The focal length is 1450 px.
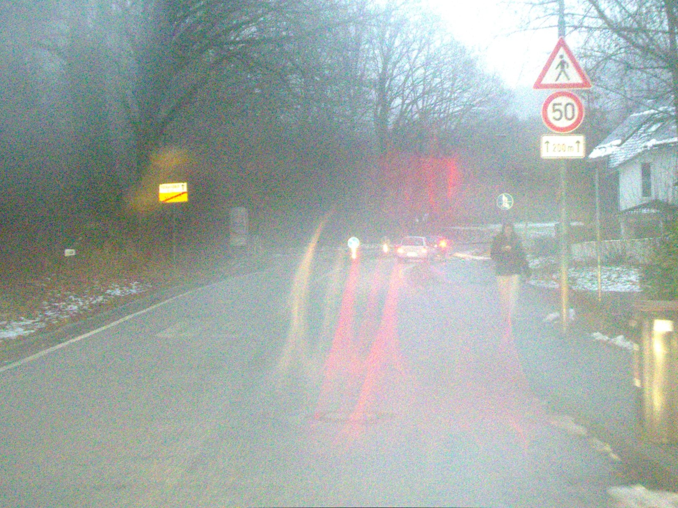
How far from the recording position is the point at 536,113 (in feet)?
65.8

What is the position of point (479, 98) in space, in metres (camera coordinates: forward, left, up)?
(20.18, -1.95, 2.15)

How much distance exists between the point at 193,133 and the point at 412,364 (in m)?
28.5

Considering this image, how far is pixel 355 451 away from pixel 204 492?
1.91 meters

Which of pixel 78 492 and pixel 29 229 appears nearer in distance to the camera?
pixel 78 492

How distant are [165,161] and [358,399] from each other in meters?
31.8

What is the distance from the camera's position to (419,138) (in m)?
20.1

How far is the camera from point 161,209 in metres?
44.8

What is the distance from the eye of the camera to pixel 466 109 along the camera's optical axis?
20.1 meters

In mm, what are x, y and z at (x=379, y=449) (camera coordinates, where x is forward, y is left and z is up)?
(10755, -296, -1439)

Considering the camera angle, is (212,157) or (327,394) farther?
(212,157)

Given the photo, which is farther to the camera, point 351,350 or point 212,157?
point 212,157

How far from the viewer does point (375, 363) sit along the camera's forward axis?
17929 millimetres

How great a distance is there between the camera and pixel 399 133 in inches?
790

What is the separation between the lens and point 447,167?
2022cm

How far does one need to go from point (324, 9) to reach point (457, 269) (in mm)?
18159

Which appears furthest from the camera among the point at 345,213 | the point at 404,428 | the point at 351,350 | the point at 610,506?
the point at 345,213

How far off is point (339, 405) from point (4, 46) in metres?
13.3

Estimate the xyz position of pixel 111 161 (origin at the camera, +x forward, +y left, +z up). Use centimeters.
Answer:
(4246, 663, 269)

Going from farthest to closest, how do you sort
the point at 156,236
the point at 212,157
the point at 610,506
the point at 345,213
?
the point at 345,213 > the point at 212,157 > the point at 156,236 > the point at 610,506

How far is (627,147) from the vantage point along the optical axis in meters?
19.8

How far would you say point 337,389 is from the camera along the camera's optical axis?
48.0ft

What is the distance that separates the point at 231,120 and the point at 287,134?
1.76 meters
